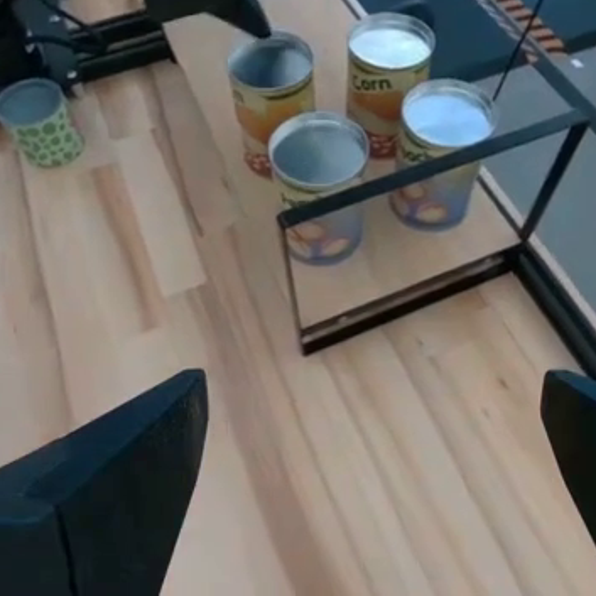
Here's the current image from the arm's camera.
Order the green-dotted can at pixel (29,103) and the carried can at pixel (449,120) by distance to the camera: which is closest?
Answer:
carried can
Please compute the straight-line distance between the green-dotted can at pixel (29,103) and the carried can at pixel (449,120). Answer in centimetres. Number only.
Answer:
40.3
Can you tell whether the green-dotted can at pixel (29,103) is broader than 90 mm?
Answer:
Nope.
